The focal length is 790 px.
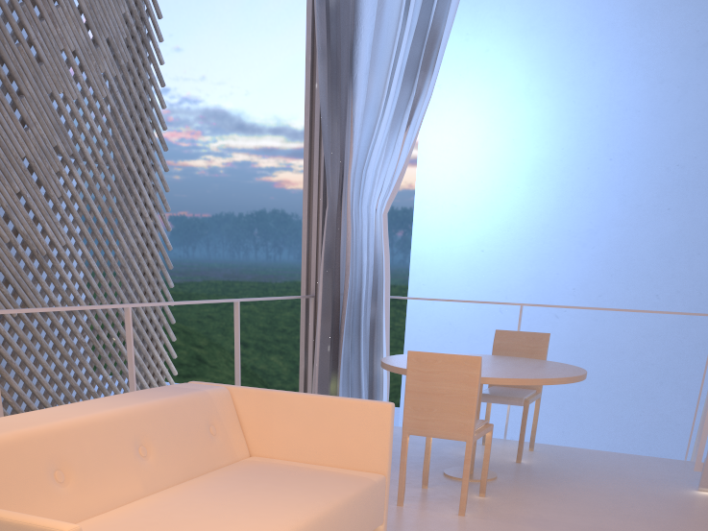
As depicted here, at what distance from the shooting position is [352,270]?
10.6 ft

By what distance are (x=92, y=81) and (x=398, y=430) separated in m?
2.75

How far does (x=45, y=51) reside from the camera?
14.9ft

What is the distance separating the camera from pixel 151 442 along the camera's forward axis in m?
1.48

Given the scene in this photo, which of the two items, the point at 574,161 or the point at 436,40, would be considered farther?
the point at 574,161

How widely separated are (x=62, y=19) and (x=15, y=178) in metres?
0.88

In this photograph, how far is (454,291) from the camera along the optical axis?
31.2ft

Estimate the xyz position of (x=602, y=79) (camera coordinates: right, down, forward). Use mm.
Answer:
(2352, -1591, 9016)

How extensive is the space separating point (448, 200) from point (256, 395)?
7935 mm

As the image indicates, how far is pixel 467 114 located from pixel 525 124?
0.62 m

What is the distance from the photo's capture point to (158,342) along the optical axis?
5.43 metres

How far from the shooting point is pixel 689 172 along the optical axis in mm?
8655

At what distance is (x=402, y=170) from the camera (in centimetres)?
317

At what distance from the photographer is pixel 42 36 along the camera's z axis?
14.9ft

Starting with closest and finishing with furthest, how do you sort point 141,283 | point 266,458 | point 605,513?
point 266,458 → point 605,513 → point 141,283

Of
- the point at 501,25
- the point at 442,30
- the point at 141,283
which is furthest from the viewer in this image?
the point at 501,25

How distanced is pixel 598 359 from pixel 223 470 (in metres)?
7.83

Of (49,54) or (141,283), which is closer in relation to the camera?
(49,54)

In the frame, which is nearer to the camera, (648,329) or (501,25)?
(648,329)

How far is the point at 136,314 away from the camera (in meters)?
5.43

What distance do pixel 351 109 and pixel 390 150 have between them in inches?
8.0

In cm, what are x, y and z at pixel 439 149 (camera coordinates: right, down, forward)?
(89, -110, 962)

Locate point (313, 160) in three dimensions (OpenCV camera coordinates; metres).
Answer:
(-0.15, -0.34, 3.30)
